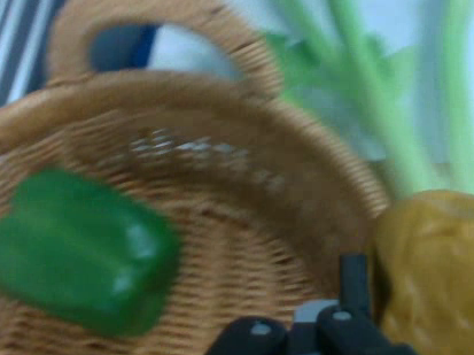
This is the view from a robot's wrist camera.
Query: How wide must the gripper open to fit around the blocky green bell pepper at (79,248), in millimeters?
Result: 78 mm.
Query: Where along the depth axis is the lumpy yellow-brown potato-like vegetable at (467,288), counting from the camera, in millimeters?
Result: 157 mm.
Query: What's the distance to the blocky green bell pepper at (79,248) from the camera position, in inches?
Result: 11.5 in.
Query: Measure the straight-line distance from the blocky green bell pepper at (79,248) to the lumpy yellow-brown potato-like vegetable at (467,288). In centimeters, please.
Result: 19.3 cm.
